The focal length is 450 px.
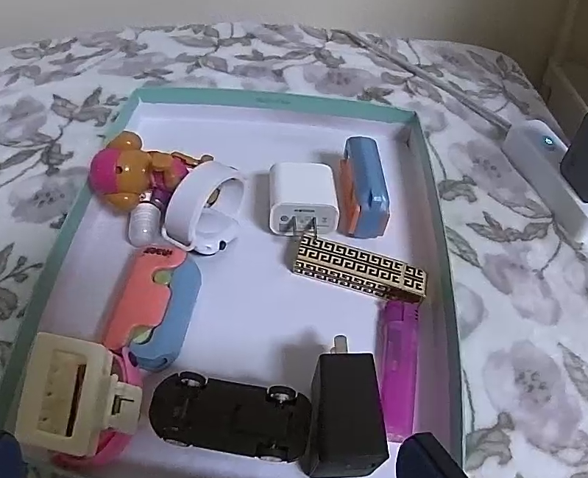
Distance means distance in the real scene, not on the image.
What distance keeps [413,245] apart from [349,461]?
6.38 inches

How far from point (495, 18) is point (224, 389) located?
22.58 inches

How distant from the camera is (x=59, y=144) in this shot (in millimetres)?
346

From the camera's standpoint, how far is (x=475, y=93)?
44.6 cm

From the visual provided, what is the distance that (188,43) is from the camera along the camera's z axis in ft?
1.519

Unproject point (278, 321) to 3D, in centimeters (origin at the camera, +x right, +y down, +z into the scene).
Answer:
(-0.8, 4.6, 25.3)

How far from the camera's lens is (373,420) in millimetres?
182

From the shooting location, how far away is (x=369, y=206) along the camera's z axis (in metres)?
0.269

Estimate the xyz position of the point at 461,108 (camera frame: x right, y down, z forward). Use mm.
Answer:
(170, -131, 418)

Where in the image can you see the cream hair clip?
(69,397)

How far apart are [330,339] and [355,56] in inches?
13.16

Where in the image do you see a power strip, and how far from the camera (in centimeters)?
(558, 183), 33.0 centimeters

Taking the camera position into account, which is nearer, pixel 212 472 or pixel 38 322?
pixel 212 472

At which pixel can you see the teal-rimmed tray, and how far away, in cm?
(438,253), 27.5 cm

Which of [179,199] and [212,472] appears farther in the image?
[179,199]

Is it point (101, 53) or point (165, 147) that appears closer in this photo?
point (165, 147)

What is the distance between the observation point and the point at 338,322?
0.257 m

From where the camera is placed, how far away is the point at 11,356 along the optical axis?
198 millimetres

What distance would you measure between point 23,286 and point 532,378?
33.1 centimetres

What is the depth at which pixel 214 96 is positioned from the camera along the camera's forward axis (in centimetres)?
35.3
